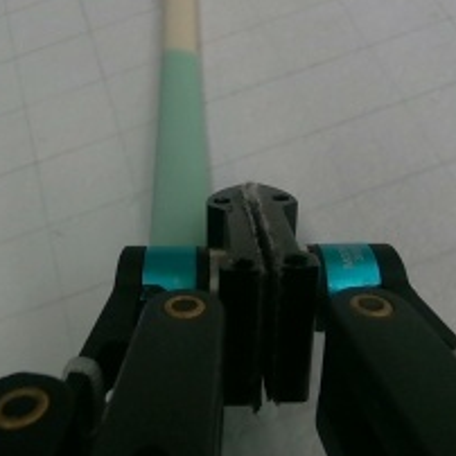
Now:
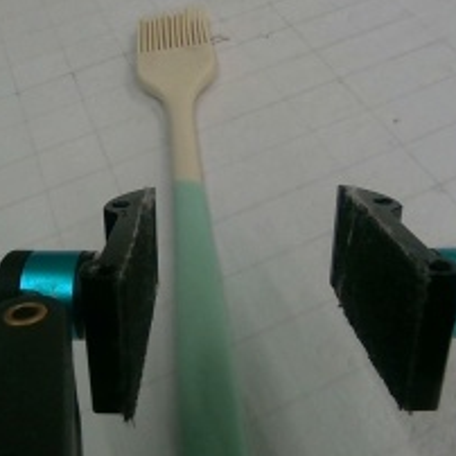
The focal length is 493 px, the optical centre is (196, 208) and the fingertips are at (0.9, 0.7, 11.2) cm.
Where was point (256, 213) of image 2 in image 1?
[257, 94]
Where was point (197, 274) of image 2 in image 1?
[179, 162]
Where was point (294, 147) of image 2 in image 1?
[313, 16]
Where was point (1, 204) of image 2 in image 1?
out of view
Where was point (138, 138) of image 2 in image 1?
out of view
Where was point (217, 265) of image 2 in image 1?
[206, 153]
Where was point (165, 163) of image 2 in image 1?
[156, 30]
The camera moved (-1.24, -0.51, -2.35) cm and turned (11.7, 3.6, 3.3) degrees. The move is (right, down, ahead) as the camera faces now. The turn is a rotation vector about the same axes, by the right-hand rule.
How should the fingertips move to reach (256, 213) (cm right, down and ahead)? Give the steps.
In image 1: (257, 94)
Lens distortion: small
With the camera's turn undone = (257, 94) rotated by (-11.7, -3.6, -3.3) degrees = (221, 195)
Parallax in x = 221 - 256 = -35 px
Pixels from centre = 221 - 196 = 25 px
Depth = (focal length × move right - pixels from centre × move ahead) / parallax = (493 × (-1.24) - 25 × (-2.35)) / (-35) = (-611.32 - (-58.75)) / (-35) = -552.57 / (-35) = 15.8 cm
Right of the camera = (x - centre x) × depth / focal length = (256 - 196) × 15.8 / 493 = 1.9 cm
Down from the camera = (y - centre y) × depth / focal length = (213 - 208) × 15.8 / 493 = 0.2 cm
Offset = (right, down, depth) - fingertips = (1.9, 0.2, 15.8) - (0.9, 0.7, 11.2) = (1.0, -0.5, 4.6) cm
Between the fingers? no
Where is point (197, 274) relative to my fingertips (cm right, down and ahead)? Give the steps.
In image 1: (179, 162)
Lens distortion: small
With the camera's turn undone = (179, 162) rotated by (-11.7, -3.6, -3.3) degrees = (148, 265)
Parallax in x = 148 - 197 = -49 px
Pixels from centre = 148 - 196 = -48 px
Depth = (focal length × move right - pixels from centre × move ahead) / parallax = (493 × (-1.24) - (-48) × (-2.35)) / (-49) = (-611.32 - 112.8) / (-49) = -724.12 / (-49) = 14.8 cm
Right of the camera = (x - centre x) × depth / focal length = (197 - 196) × 14.8 / 493 = 0.0 cm
Down from the camera = (y - centre y) × depth / focal length = (274 - 208) × 14.8 / 493 = 2.0 cm
Offset = (right, down, depth) - fingertips = (0.0, 2.0, 14.8) - (0.9, 0.7, 11.2) = (-0.9, 1.3, 3.6) cm
Between the fingers? no
